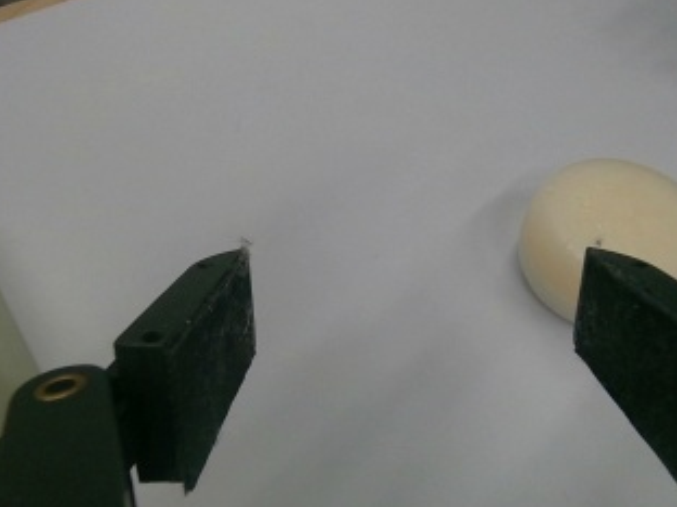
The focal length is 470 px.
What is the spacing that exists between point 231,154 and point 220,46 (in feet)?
0.326

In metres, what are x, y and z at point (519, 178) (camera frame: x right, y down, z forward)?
(0.088, -0.036, 0.223)

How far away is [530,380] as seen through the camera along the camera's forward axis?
0.547ft

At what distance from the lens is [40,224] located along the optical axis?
0.732 ft

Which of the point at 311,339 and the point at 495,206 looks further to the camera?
the point at 495,206

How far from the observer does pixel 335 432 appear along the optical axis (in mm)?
162

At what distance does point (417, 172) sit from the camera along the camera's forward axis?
22.9 centimetres

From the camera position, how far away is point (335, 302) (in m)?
0.190

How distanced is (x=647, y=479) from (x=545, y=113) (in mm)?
183

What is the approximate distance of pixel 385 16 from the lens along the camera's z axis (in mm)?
309

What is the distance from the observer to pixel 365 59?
0.283m

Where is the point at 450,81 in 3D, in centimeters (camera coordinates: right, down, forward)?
(6.5, -10.0, 26.8)

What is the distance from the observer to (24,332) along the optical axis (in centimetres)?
19.2

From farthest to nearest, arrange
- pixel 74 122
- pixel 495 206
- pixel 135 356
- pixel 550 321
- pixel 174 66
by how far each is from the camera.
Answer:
pixel 174 66, pixel 74 122, pixel 495 206, pixel 550 321, pixel 135 356

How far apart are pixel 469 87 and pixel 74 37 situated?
0.252 m

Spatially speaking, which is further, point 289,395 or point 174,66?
point 174,66

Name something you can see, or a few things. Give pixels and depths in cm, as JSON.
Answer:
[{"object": "bar", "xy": [619, 237], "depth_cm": 16.1}]
